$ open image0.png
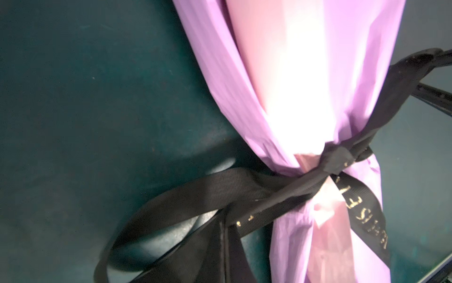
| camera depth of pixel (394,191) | 20.7 cm |
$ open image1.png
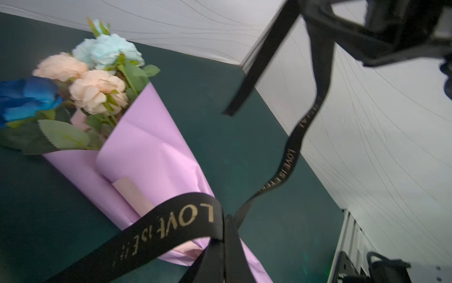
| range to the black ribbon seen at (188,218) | 8.3 cm |
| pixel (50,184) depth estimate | 20.3 cm |
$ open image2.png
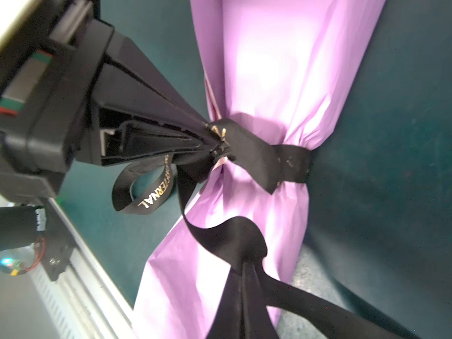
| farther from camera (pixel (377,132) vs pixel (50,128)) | Pixel (377,132) |
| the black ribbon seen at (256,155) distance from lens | 13.5 cm |
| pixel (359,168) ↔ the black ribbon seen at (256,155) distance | 8.5 cm |
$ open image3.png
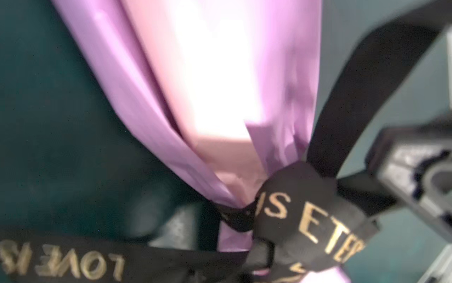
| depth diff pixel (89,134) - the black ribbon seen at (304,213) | 3.6 cm |
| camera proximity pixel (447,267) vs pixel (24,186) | Pixel (24,186) |
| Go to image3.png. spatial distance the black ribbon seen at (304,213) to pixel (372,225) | 2.5 cm |
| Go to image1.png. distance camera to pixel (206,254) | 6.8 cm |
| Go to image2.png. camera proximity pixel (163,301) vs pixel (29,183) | Pixel (29,183) |
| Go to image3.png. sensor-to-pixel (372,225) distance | 8.8 cm |
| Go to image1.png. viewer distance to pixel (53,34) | 31.2 cm |
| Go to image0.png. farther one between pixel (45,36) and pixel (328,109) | Pixel (328,109) |
